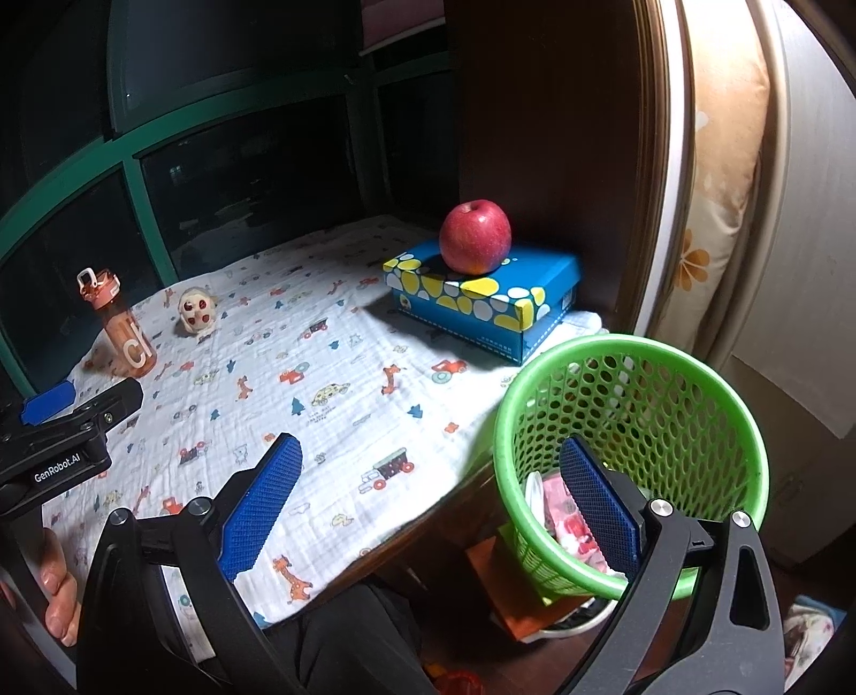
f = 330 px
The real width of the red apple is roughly 0.08 m.
